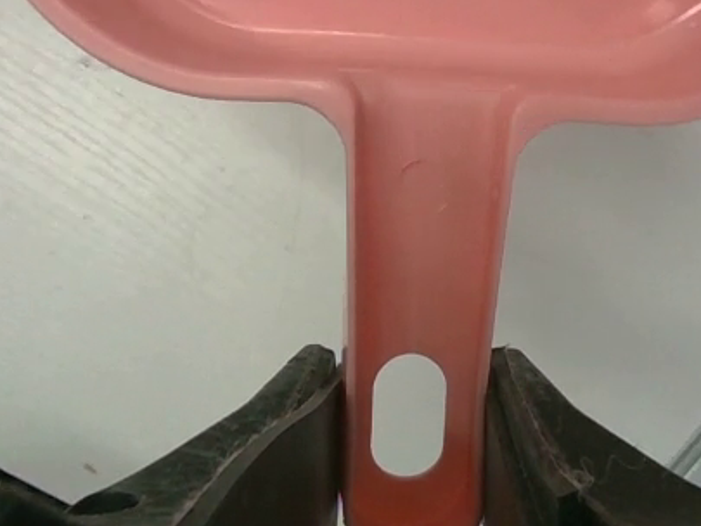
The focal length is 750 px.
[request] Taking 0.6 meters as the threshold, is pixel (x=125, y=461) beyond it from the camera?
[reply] Nope.
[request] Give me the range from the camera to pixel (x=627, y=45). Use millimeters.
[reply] The camera is 131 millimeters from pixel (x=627, y=45).
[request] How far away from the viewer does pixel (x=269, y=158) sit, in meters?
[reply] Its depth is about 0.266 meters.
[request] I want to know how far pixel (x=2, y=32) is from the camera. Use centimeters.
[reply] It's 25.6 centimeters away.
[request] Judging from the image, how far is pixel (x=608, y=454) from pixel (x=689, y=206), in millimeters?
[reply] About 213 millimeters apart.
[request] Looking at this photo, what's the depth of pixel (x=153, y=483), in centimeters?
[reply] I'd say 7.6 centimeters.
